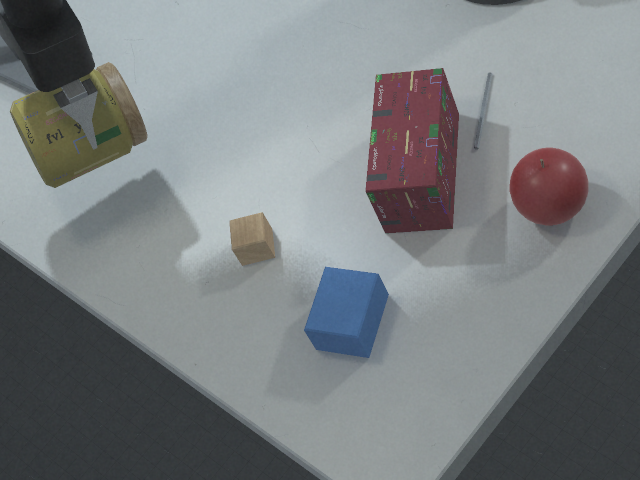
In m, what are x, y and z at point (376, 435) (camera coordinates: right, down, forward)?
(0.047, 0.161, 1.216)

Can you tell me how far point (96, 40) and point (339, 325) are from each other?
487mm

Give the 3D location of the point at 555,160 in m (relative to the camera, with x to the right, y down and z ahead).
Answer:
(0.197, -0.067, 1.234)

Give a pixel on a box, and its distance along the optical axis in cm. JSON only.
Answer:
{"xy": [413, 151], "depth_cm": 126.5}

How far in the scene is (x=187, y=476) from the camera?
2166 millimetres

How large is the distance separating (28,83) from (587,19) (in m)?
0.570

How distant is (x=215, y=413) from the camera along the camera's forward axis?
2207 mm

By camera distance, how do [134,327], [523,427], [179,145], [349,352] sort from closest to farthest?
[349,352] → [134,327] → [179,145] → [523,427]

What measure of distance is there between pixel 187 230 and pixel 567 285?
0.365m

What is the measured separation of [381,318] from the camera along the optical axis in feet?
4.169

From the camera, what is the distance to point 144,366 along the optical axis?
90.02 inches

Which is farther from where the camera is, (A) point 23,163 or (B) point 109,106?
(A) point 23,163

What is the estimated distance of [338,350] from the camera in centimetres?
125.9

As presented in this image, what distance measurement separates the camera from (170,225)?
138.9 cm

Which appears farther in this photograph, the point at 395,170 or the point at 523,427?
the point at 523,427

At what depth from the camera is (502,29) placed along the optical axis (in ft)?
4.589

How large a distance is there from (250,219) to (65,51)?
0.236 meters

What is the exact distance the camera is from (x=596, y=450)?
2009 mm
